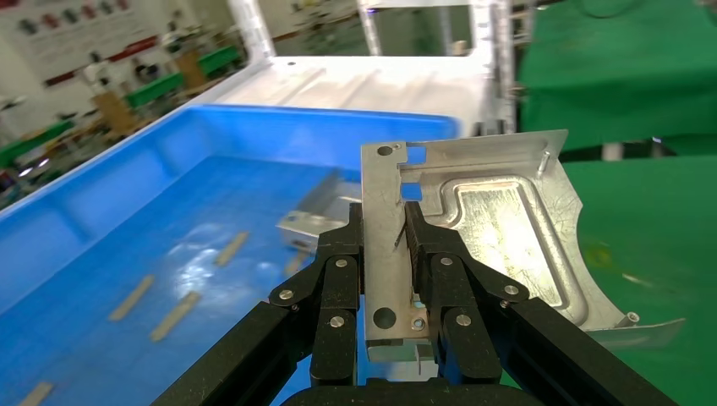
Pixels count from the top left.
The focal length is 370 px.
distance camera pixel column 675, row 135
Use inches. 46.3 in
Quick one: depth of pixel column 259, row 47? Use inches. 31.4 in
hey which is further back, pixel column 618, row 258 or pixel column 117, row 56 Pixel column 117, row 56
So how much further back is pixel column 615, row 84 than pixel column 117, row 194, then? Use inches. 30.0 in
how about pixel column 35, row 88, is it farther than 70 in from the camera Yes
